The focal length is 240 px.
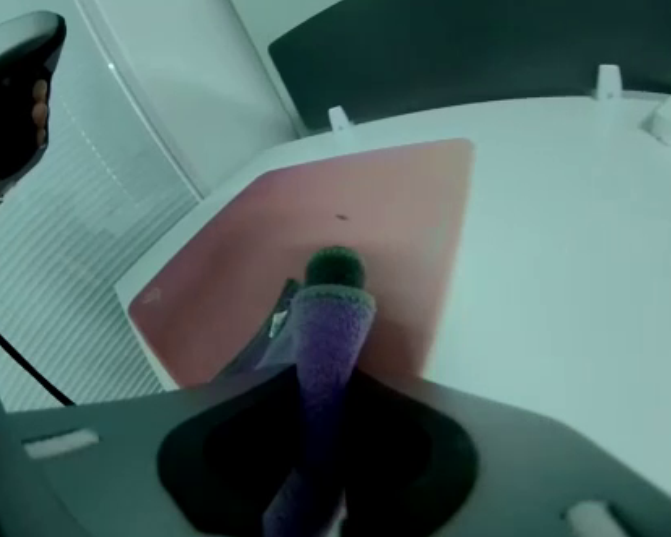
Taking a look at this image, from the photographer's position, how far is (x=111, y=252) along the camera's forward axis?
0.493 metres

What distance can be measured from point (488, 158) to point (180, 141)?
714mm

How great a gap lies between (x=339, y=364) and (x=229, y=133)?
790 millimetres

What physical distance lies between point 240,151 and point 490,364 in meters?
0.811

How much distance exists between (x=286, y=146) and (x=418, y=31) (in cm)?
45.6

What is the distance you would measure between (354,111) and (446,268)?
0.464 meters

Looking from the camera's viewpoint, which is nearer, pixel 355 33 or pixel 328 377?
pixel 328 377

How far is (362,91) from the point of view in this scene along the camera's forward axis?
0.436 m

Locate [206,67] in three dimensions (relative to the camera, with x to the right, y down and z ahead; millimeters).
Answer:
(-389, -598, 542)

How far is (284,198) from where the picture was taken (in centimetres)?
37.7

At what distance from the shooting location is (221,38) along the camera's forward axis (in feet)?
1.784

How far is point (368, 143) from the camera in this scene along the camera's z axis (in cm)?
40.7

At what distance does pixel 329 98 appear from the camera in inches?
18.76

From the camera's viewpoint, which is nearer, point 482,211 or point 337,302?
point 337,302

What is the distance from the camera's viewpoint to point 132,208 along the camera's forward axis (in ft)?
1.691

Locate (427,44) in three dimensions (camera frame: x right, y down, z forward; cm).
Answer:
(16.3, -38.2, 31.1)

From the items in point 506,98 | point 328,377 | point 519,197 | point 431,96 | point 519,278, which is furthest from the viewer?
point 431,96

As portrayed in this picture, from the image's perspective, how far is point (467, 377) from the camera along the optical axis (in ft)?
0.420

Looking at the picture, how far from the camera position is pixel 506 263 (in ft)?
0.524

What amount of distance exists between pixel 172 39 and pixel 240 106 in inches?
11.66

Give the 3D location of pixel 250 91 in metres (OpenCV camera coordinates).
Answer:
(-0.285, -0.587, 0.671)

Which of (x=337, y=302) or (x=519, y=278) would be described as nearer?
(x=337, y=302)

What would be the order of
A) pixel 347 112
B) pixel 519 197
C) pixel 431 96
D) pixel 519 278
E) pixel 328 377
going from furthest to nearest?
pixel 347 112
pixel 431 96
pixel 519 197
pixel 519 278
pixel 328 377
